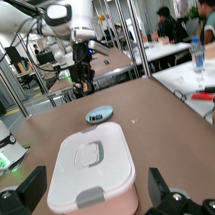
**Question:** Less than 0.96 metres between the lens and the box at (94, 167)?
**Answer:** Yep

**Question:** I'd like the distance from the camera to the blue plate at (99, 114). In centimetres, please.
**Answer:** Close to 110.6 centimetres.

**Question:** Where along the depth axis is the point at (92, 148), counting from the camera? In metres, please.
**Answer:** 0.542 metres, roughly.

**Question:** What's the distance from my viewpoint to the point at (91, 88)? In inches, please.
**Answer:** Approximately 27.2 inches.

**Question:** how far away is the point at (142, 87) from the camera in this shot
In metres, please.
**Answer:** That's 1.307 metres.

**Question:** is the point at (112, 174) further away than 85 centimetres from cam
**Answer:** Nope

